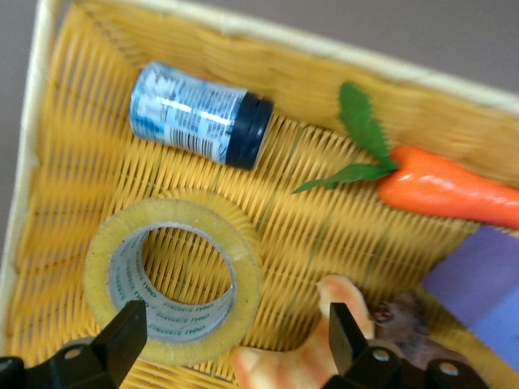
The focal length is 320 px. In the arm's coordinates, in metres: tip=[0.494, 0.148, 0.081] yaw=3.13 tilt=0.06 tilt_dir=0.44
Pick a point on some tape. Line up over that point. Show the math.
Tape: at (247, 275)
Going straight down, the gripper lands at: (246, 285)
Gap right in the picture ≈ 0.001 m
Gap up in the picture ≈ 0.006 m
Picture right, in the arm's axes = (cos(yaw), sin(yaw)) = (cos(3.13), sin(3.13)) = (-1.000, 0.012)
Picture up, in the arm's axes = (-sin(yaw), cos(yaw)) = (-0.012, -1.000)
Move = gap right × picture right + gap up × picture up = 0.001 × (-1.000, 0.012) + 0.006 × (-0.012, -1.000) = (-0.001, -0.006) m
Goal = tip + move = (0.494, 0.148) + (-0.001, -0.006) = (0.493, 0.142) m
Length of the move = √((-0.001)² + (-0.006)²) = 0.006 m
Lined up before the move (within 0.02 m)? 0.006 < 0.02, so yes
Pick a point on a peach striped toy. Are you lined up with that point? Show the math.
Peach striped toy: at (304, 361)
Going straight down, the gripper lands at: (246, 285)
Gap right in the picture ≈ 0.039 m
Gap up in the picture ≈ -0.069 m
Picture right, in the arm's axes = (cos(yaw), sin(yaw)) = (cos(3.13), sin(3.13)) = (-1.000, 0.012)
Picture up, in the arm's axes = (-sin(yaw), cos(yaw)) = (-0.012, -1.000)
Move = gap right × picture right + gap up × picture up = 0.039 × (-1.000, 0.012) + (-0.069) × (-0.012, -1.000) = (-0.038, 0.069) m
Goal = tip + move = (0.494, 0.148) + (-0.038, 0.069) = (0.456, 0.217) m
Length of the move = √((-0.038)² + 0.069²) = 0.079 m
Lined up (within 0.02 m)? 0.079 ≥ 0.02, so no
